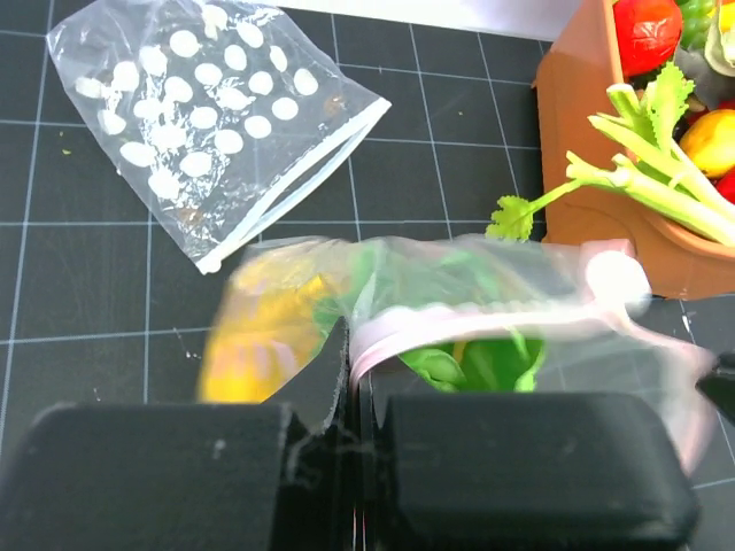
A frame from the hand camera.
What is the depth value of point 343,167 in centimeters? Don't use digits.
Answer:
fifty-one centimetres
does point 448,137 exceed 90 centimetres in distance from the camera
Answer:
no
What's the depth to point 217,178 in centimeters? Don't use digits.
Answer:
forty-six centimetres
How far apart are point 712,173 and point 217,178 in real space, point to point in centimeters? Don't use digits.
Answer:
fifty-three centimetres
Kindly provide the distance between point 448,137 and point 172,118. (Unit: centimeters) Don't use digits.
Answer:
thirty-two centimetres
